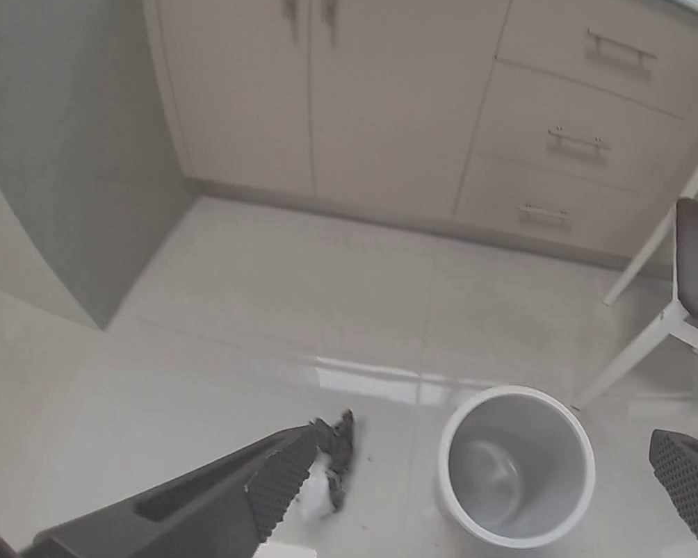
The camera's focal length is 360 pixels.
If I drew a straight line from point 644,411 to point 655,155, how long would it be (inches)? Answer in JSON.
Answer: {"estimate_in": 25.2}
Looking at this photo, what's the depth of point 233,230 (inches)? Answer in JSON.
Answer: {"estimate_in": 42.3}
Is the separation between point 388,146 and the camera under 40 in? Answer in JSON.
Answer: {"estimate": true}
Looking at this photo, what's the depth of point 261,70 (inches)? Answer in JSON.
Answer: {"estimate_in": 29.3}
Tell me the distance from the camera to point 346,326. Answer in inches. Answer in JSON.
Answer: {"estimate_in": 34.2}
From the camera's viewpoint, is point 655,155 closer in than point 413,270? Answer in JSON.
Answer: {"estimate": true}
